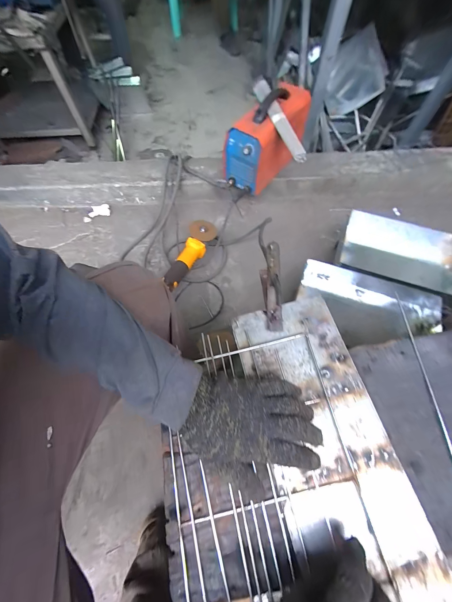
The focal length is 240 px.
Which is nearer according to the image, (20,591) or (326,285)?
(20,591)

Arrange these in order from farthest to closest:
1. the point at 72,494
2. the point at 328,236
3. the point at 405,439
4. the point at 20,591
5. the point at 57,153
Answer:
the point at 57,153 > the point at 328,236 > the point at 72,494 > the point at 405,439 > the point at 20,591

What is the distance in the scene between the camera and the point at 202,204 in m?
1.008

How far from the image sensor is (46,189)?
0.955 m

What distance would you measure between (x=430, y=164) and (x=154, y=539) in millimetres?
1443

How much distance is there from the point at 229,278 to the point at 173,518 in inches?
27.37

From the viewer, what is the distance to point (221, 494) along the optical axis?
0.309 metres

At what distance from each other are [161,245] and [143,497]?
0.808 metres

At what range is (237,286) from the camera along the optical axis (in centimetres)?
88.3

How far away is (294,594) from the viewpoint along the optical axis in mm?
234

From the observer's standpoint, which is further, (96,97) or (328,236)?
(96,97)

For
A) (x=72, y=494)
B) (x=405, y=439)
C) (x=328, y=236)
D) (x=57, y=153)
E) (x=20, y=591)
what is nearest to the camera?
(x=20, y=591)

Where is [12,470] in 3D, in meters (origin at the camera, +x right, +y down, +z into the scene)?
(-0.254, 0.202, 0.290)

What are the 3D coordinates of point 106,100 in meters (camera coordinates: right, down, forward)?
(-0.801, -1.349, 1.640)

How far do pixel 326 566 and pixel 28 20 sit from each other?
6.568ft

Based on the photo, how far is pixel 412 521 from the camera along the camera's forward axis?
290 millimetres

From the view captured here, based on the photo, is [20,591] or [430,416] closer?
[20,591]

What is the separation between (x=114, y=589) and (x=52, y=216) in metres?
1.232

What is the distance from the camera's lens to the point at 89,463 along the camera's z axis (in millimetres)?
663

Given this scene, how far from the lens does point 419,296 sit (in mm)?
713

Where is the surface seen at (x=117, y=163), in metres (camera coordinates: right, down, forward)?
(-0.454, -0.571, 1.016)

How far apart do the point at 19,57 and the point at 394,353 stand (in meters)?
1.939

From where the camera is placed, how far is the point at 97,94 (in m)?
1.617
